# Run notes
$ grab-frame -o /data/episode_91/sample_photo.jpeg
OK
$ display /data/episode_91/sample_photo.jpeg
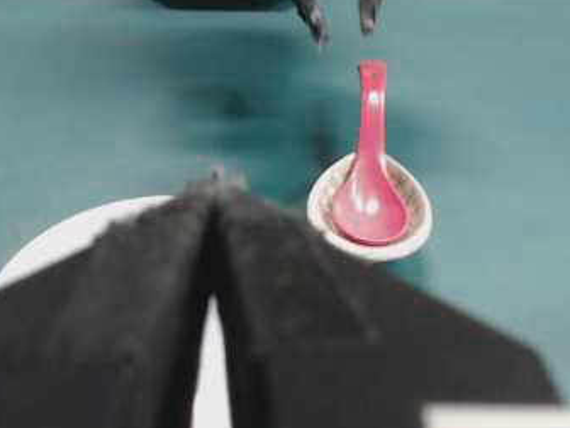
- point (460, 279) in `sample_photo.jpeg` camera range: 16 inches.
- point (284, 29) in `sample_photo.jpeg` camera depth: 21 inches.
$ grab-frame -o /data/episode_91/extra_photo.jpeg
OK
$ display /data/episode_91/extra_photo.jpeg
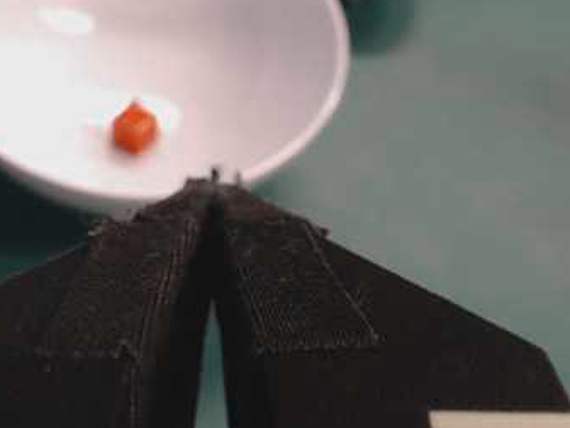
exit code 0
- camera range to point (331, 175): 12 inches.
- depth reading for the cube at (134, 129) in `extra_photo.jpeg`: 12 inches.
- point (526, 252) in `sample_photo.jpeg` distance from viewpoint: 16 inches.
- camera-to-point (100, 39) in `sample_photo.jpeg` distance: 20 inches.
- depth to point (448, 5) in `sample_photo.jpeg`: 22 inches.
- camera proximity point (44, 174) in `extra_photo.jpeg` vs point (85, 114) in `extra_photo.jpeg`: Point (44, 174) in `extra_photo.jpeg`.
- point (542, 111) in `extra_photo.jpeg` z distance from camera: 14 inches.
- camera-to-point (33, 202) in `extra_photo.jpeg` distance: 11 inches.
